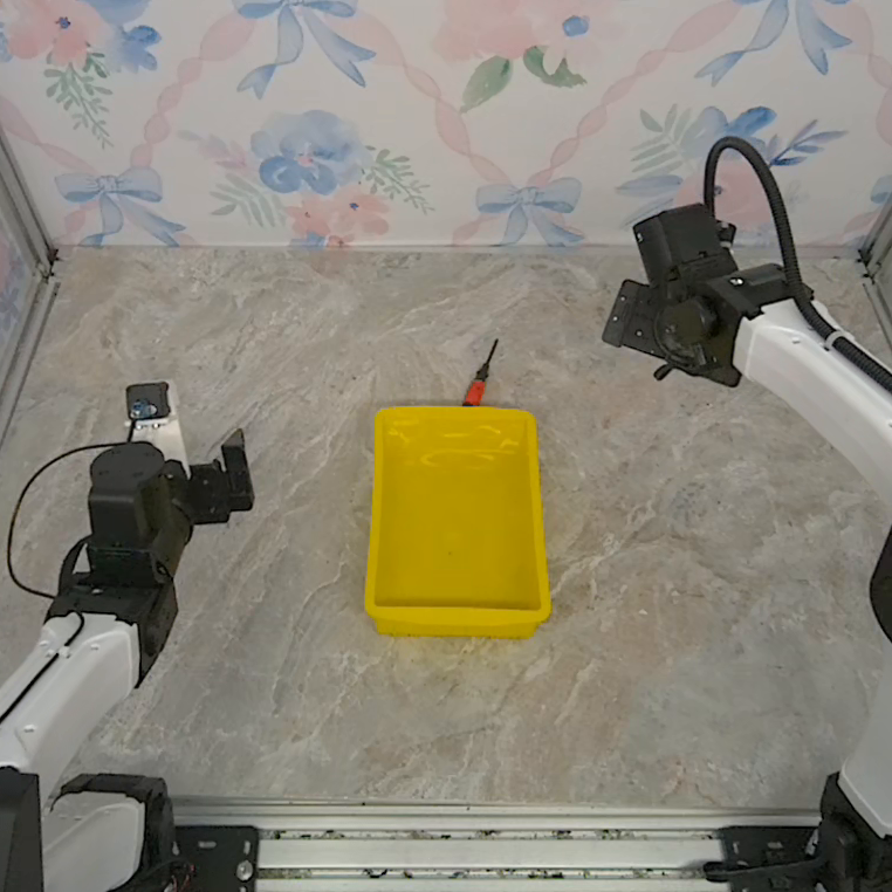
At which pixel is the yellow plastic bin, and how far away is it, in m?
(457, 537), 0.955 m
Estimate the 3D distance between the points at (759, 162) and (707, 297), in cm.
11.6
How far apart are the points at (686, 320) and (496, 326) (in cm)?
46.9
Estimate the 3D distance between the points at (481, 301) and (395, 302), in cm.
11.6
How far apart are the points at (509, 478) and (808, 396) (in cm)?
37.4
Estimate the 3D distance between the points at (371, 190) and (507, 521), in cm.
50.9
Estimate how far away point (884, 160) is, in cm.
114.2
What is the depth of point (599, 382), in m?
1.087
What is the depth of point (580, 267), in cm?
121.5
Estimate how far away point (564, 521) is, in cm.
97.0
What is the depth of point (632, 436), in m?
1.044
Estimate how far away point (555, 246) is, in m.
1.260
